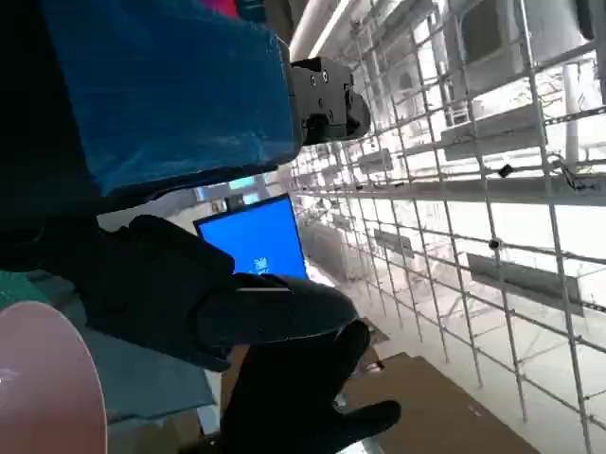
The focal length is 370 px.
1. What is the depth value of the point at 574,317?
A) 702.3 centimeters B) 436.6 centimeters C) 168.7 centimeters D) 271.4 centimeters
D
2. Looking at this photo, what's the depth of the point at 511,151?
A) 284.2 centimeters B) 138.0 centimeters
A
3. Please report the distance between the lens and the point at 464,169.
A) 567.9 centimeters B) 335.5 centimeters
B
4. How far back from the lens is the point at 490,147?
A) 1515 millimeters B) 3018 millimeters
B
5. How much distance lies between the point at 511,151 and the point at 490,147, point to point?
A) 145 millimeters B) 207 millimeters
B
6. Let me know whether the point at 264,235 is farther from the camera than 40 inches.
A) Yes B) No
A
